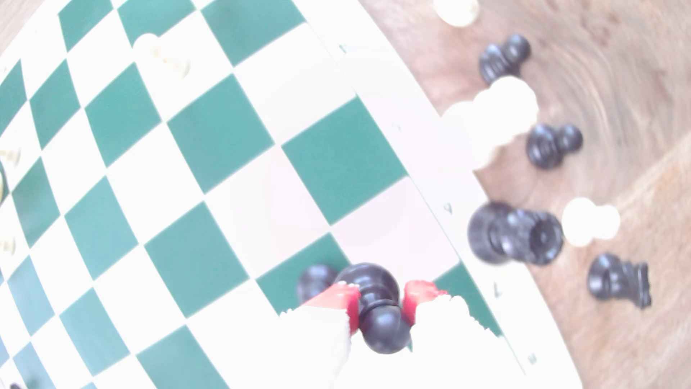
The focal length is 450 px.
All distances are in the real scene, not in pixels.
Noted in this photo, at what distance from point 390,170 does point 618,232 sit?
0.112m

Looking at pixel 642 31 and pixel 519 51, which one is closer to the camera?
pixel 519 51

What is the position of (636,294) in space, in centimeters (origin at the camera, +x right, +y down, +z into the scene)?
(11.1, 3.7, 14.4)

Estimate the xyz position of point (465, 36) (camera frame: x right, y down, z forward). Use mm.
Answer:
(44, -72, 176)

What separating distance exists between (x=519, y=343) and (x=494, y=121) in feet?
0.321

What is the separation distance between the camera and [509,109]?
0.124 metres

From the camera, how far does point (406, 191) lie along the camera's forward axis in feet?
0.568

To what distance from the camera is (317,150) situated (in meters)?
0.172

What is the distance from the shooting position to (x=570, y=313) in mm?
175

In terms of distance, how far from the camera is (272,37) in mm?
172

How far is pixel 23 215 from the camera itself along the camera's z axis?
0.167 m

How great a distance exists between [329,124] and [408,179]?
37 millimetres

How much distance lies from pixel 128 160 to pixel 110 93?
0.117ft

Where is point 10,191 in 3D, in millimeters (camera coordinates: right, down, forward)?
(-198, -7, 167)

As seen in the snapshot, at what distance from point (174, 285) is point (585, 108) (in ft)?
0.649

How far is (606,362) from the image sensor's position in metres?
0.174

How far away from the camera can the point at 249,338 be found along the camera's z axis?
170 mm

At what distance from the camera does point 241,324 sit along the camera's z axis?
0.170m

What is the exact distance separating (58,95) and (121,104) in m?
0.049
